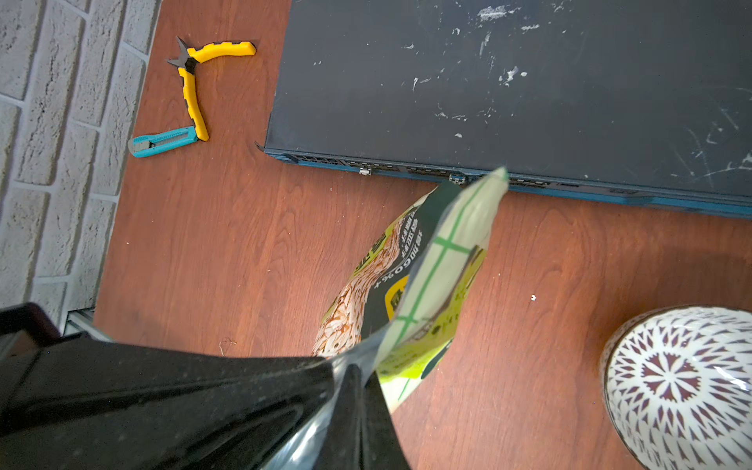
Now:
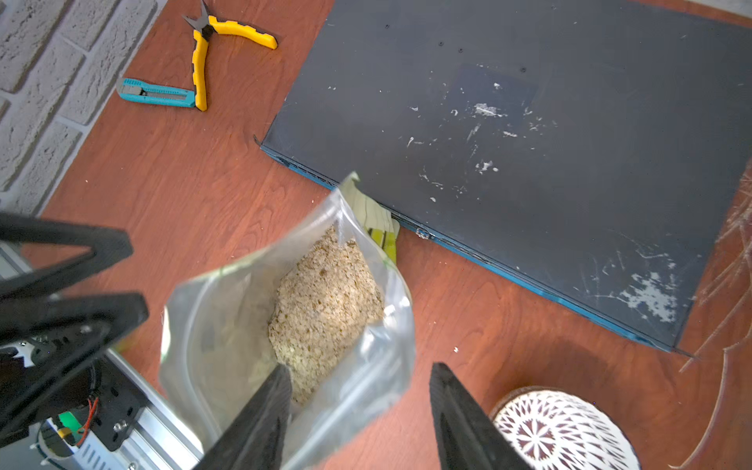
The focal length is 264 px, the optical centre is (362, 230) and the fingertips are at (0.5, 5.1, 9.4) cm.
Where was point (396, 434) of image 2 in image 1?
[488, 409]
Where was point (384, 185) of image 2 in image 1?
[400, 140]
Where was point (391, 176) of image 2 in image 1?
[405, 128]
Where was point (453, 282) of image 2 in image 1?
[508, 223]
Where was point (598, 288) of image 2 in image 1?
[707, 164]
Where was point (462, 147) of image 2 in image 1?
[477, 65]
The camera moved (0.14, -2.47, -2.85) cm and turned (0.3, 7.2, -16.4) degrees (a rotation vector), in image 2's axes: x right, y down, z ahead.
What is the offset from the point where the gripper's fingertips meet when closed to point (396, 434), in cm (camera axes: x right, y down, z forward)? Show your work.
Match in image 1: (488, 409)
Lens distortion: small
Corrected for the turn = (488, 409) rotated by (-0.3, -7.2, 16.4) degrees = (397, 427)
Shift in y = 427 - 434 = -7 px, too small to triangulate
Estimated depth ≈ 29.0 cm
Right of the camera ≈ 3.7 cm
Down from the camera ≈ 20.9 cm
From the fingertips = (right, down, depth) - fingertips = (3.7, 20.9, 29.0) - (0.5, 5.1, 9.4) = (3.2, 15.8, 19.6) cm
Is that point where the fingertips would close? no
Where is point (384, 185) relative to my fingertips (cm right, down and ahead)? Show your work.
Match in image 1: (400, 140)
Lens distortion: small, but non-square pixels can throw off triangulation
Estimated depth ≈ 29.2 cm
Right of the camera ≈ 2.4 cm
Down from the camera ≈ -4.7 cm
From the fingertips = (right, down, depth) - fingertips = (2.4, -4.7, 29.2) - (0.5, 5.1, 9.4) = (1.9, -9.8, 19.8) cm
Is that point where the fingertips would close? no
